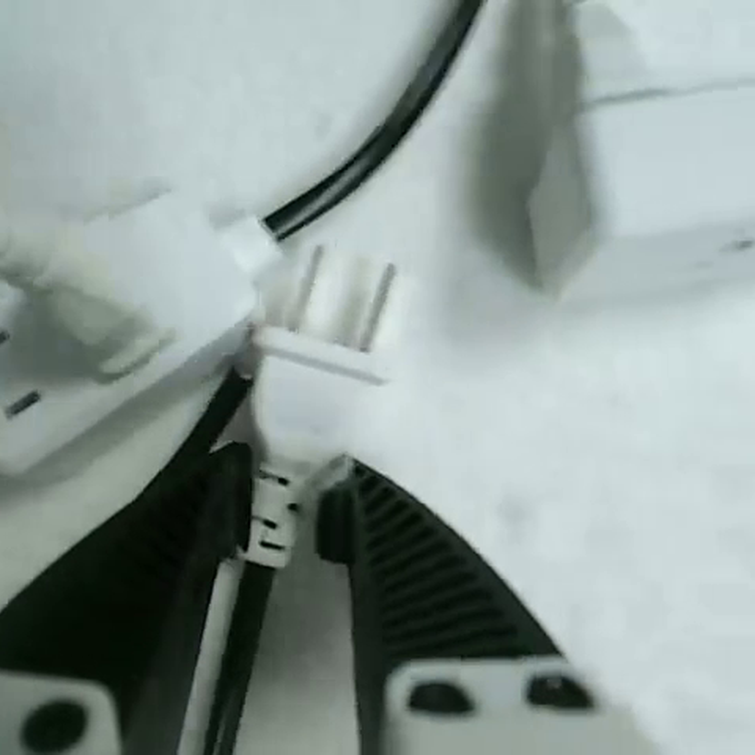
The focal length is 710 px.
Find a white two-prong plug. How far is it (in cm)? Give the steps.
Location: (321, 370)
Edge pixels: (253, 403), (365, 413)
Apparent size = √((365 − 253)² + (413 − 403)²) = 112 px
True size ≈ 1.9 cm
Distance = focal length × true size ÷ apparent size = 710 × 1.9 ÷ 112 = 12.0 cm
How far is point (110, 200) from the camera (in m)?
0.132
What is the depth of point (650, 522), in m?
0.114
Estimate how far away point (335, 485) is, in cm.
12.0
